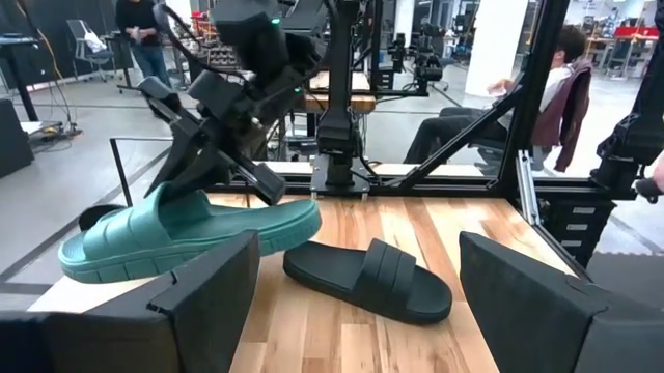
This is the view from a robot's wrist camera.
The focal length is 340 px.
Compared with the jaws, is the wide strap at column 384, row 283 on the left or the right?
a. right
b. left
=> a
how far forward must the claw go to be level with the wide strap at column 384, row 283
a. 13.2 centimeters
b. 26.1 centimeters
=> b
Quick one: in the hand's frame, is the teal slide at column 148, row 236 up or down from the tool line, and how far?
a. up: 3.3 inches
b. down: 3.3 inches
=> b
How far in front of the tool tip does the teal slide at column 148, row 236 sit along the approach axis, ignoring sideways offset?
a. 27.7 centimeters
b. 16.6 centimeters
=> b
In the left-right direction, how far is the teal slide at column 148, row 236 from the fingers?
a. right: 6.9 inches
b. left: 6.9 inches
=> b
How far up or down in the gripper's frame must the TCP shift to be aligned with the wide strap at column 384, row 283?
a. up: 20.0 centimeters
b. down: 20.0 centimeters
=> b
